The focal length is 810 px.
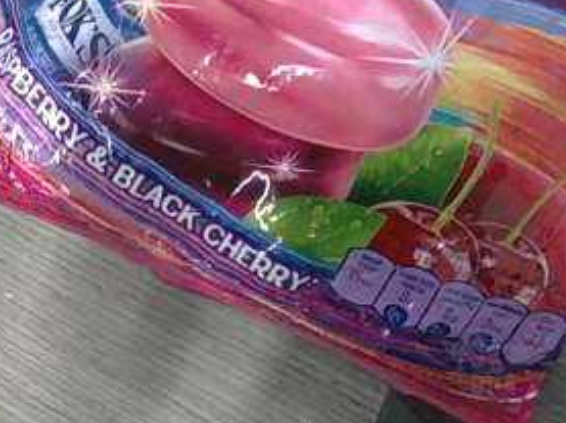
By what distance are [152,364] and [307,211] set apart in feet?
0.206

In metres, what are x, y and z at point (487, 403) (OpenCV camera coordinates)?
(0.038, 0.036, 0.154)

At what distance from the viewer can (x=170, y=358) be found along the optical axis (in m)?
0.180

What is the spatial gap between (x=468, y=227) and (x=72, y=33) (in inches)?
2.98

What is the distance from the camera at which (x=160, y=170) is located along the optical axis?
144mm

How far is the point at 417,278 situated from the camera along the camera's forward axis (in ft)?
0.471

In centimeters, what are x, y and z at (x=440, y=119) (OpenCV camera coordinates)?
(2.4, -1.4, 13.5)

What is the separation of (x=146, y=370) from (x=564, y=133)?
100 mm

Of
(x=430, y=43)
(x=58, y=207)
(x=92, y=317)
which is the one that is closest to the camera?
(x=430, y=43)

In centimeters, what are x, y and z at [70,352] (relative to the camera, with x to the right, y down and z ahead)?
(-5.1, 3.3, 18.5)

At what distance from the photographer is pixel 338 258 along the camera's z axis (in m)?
0.144

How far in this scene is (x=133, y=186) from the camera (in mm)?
146

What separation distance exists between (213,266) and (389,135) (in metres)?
0.041

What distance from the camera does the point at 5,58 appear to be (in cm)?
14.7

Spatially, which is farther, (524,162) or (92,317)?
(92,317)

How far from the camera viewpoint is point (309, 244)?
14.4cm

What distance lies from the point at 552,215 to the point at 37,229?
0.360 ft

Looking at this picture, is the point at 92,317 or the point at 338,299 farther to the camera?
the point at 92,317

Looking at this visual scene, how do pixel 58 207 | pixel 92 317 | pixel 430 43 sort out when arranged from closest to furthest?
pixel 430 43, pixel 58 207, pixel 92 317

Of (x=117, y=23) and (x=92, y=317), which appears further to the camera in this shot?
(x=92, y=317)

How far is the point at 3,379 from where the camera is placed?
0.191 meters

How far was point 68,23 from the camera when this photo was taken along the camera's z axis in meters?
0.143

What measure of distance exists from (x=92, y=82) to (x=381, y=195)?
5.3 cm
